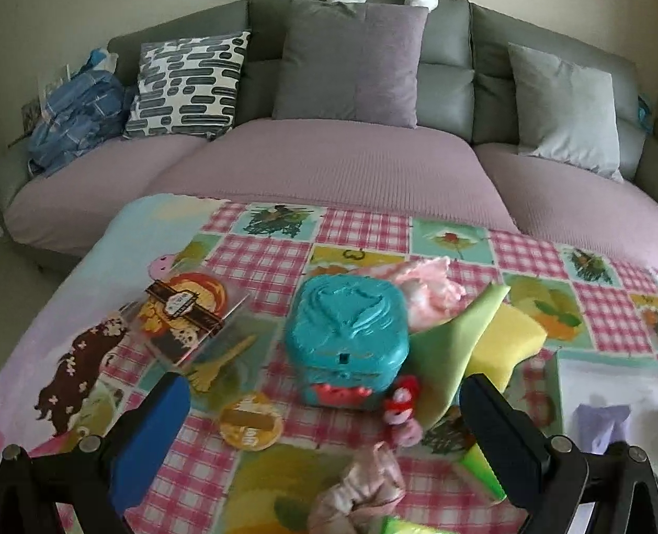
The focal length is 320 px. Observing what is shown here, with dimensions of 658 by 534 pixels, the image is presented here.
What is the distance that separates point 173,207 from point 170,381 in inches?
18.93

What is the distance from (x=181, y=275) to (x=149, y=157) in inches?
26.02

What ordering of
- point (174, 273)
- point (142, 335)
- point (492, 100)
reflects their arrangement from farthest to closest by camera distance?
point (492, 100), point (174, 273), point (142, 335)

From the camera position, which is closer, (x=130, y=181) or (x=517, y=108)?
(x=130, y=181)

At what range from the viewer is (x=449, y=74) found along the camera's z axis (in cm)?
84.8

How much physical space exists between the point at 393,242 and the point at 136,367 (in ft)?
1.13

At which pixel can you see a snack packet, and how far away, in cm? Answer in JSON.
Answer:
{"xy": [182, 315], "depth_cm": 24.7}

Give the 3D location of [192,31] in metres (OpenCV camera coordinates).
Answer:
(-0.531, -0.953, 0.941)

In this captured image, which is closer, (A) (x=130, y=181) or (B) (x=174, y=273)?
(B) (x=174, y=273)

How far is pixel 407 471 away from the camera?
0.677 ft

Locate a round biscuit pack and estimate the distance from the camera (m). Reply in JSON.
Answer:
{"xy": [250, 419], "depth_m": 0.225}

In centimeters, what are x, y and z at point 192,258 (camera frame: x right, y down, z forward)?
(-17.8, -1.2, 39.5)

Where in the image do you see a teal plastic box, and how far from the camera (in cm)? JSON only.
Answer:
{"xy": [348, 337], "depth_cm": 20.2}

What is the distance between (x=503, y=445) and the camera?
73 mm

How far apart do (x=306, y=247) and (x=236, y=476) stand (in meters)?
0.28

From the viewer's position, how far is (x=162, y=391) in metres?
0.09

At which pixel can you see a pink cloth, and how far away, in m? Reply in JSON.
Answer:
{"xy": [423, 283], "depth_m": 0.266}

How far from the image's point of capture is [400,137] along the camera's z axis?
75.2cm

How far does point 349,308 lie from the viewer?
8.62 inches

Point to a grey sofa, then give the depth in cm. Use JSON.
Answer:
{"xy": [444, 50], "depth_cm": 84.5}

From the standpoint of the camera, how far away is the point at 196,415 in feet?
0.79

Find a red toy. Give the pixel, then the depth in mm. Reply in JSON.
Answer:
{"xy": [400, 404], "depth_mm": 205}

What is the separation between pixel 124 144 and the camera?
0.85 m
